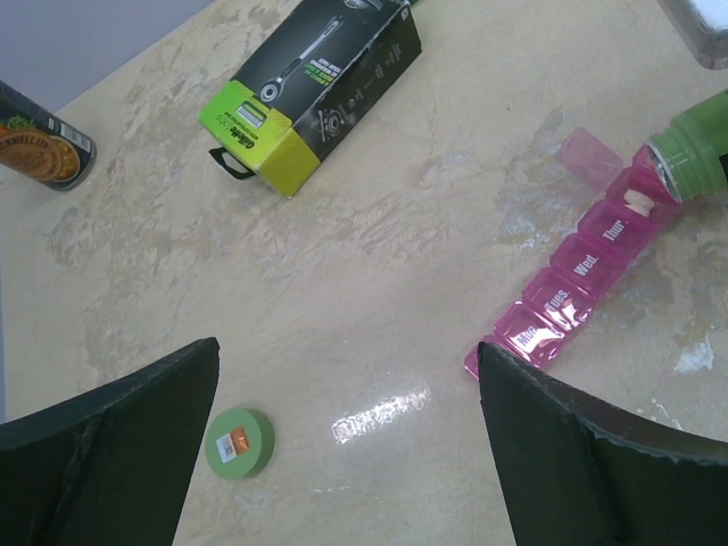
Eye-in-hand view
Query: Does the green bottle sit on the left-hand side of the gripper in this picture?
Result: No.
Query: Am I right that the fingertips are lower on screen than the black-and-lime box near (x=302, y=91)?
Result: Yes.
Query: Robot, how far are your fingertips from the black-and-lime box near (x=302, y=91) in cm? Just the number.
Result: 27.5
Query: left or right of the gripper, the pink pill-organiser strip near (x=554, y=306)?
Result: right
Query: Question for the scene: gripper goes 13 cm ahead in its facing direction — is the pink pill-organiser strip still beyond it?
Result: No.
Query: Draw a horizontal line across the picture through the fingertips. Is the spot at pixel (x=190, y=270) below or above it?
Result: Above.
